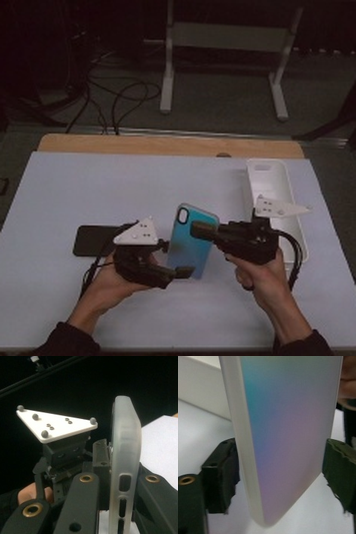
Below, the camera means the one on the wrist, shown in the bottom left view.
Q1. By what amount is point (x=159, y=419) deeper than point (x=64, y=468)? (Unit: centimetres)
A1. 40.6 cm

Q2. Compare point (x=169, y=365) with the case located at (x=124, y=463): which one is closer to the camera?
A2. The case located at (x=124, y=463)

Q3. Kindly provide the distance between the case located at (x=124, y=463) and point (x=95, y=377). (Unit: centimetres)
A3. 116.2 cm

Q4. Tell me if point (x=90, y=398) is nearer to the camera than 200 cm. Return a boolean.
A4. True

Q5. Please report the distance between the lens and point (x=115, y=394). (Unit: centimetres)
A5. 119.5 cm

Q6. Tell me the distance from the camera to point (x=95, y=377). (Unit: centimetres)
A6. 112.9 cm

